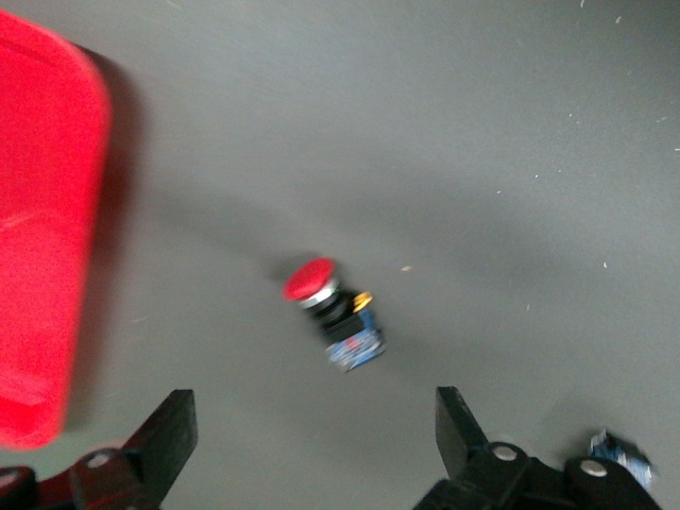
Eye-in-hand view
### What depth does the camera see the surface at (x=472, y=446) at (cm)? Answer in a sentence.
It's roughly 11.3 centimeters from the lens.

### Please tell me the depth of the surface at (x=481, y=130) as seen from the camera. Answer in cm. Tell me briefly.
About 25.8 centimeters.

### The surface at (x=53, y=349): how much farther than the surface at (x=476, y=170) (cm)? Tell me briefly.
Just about 7.5 centimeters.

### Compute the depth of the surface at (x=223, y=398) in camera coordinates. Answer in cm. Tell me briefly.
Maybe 35.3 centimeters.

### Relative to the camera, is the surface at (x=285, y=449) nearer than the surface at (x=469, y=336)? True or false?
False.

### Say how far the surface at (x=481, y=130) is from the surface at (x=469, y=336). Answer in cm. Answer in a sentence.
My estimate is 15.1 centimeters.

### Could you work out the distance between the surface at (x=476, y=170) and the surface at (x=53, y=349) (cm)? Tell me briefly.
~36.3 centimeters

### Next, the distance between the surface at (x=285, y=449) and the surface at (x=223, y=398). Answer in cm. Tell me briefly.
About 7.5 centimeters apart.

